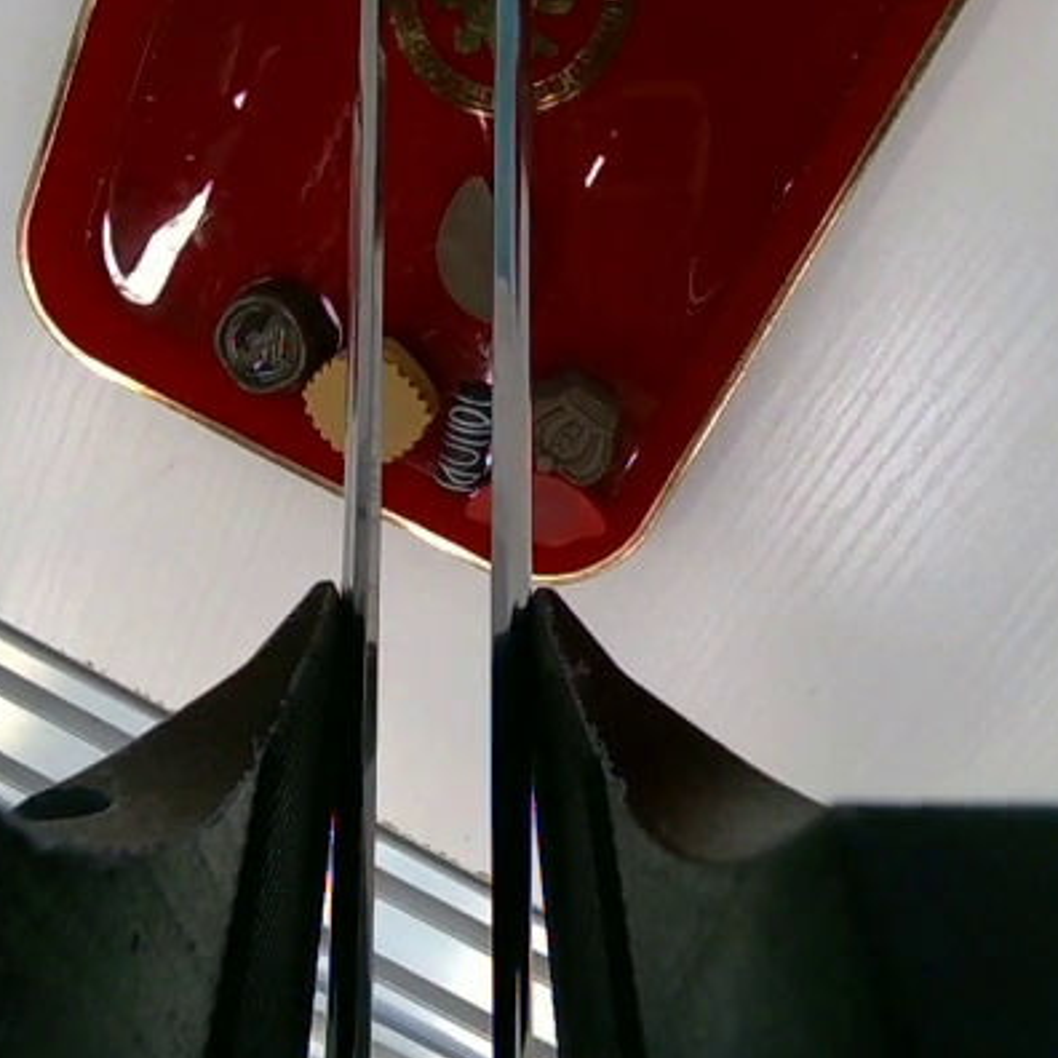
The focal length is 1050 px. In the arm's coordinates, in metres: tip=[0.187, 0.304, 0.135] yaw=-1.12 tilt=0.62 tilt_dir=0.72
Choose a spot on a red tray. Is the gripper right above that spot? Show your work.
Red tray: at (746, 4)
Where the gripper would land: (524, 443)
Error right in the image ~ 0.044 m
Error up in the image ~ 0.096 m
Image right, in the arm's axes = (cos(yaw), sin(yaw)) = (cos(-1.12), sin(-1.12)) = (0.436, -0.900)
Image up, in the arm's axes = (-sin(yaw), cos(yaw)) = (0.900, 0.436)
Move = error right * image right + error up * image up = 0.044 * (0.436, -0.900) + 0.096 * (0.900, 0.436) = (0.106, 0.002) m
Target = tip + move = (0.187, 0.304) + (0.106, 0.002) = (0.293, 0.306) m
Distance to move = sqrt(0.106**2 + 0.002**2) = 0.106 m
Lined up (within 0.02 m)? 0.106 >= 0.02, so no
